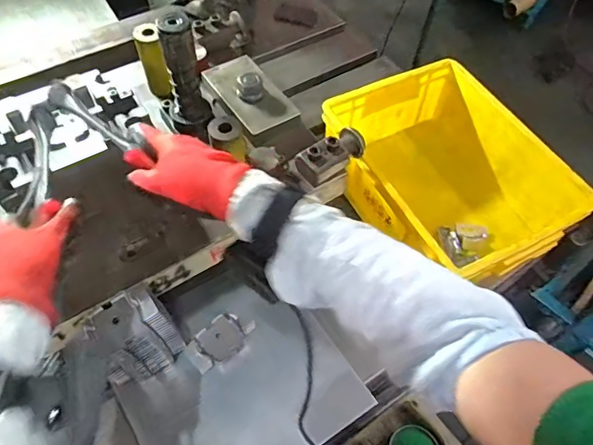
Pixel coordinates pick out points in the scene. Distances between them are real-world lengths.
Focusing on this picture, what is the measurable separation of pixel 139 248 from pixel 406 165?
1.605ft

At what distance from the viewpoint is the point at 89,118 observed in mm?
473

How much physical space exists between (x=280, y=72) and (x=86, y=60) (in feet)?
1.23

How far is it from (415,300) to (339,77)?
0.66 meters

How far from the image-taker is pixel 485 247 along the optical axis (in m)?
0.73

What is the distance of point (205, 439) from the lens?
22.70 inches

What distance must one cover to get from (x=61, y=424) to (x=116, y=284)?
276 millimetres

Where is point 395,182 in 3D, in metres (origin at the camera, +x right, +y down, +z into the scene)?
(0.178, -0.073, 0.837)

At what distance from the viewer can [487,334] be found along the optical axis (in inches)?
12.45

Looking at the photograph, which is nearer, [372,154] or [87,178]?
[87,178]

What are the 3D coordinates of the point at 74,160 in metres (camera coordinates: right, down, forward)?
(-0.249, -0.070, 0.528)

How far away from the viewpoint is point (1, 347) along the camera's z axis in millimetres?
296

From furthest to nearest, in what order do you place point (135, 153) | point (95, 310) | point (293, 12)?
point (293, 12) > point (95, 310) > point (135, 153)

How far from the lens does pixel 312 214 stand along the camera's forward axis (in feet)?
1.22

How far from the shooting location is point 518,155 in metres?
0.73

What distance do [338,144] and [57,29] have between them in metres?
0.85

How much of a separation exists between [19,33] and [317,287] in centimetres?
105.9

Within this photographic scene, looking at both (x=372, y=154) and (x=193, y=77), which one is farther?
(x=372, y=154)

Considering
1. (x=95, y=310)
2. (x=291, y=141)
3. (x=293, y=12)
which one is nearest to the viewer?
(x=95, y=310)

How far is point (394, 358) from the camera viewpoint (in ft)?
1.22

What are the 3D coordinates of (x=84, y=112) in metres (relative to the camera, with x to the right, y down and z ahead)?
(-0.213, -0.111, 0.473)

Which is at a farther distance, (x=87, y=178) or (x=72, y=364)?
(x=87, y=178)

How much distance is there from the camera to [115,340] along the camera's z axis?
50.1cm
